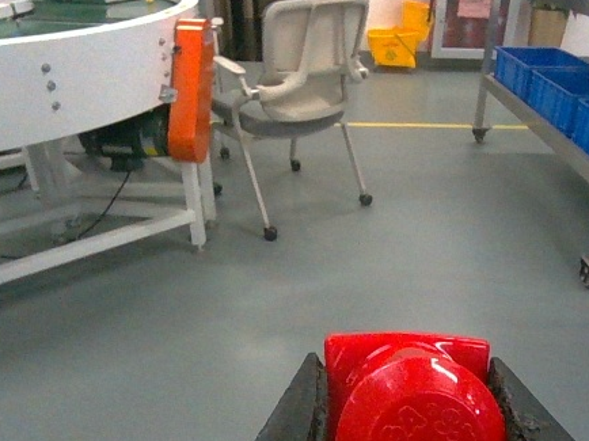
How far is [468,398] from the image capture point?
0.249 ft

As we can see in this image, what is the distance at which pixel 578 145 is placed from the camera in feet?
6.468

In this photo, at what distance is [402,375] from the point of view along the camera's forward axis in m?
0.078

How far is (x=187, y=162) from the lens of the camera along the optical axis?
176.9 cm

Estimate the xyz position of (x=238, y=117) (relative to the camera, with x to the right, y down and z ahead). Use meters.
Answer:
(-0.210, -0.385, 2.116)

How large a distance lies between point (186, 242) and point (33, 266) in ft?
1.856

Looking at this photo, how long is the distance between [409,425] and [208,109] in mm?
1829

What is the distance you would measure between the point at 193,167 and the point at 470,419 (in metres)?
1.933

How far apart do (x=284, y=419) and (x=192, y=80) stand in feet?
5.684

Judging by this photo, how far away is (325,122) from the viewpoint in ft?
7.150

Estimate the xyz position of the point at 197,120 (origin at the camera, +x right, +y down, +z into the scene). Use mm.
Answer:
(-296, -305, 1736)

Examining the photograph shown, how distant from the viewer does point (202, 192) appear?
221.1 centimetres

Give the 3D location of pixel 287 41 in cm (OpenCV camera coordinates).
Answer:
(-2.4, -60.0, 188.6)

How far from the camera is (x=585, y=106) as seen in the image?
1924 millimetres

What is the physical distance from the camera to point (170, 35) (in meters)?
1.709

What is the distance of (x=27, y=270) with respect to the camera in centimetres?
175.4
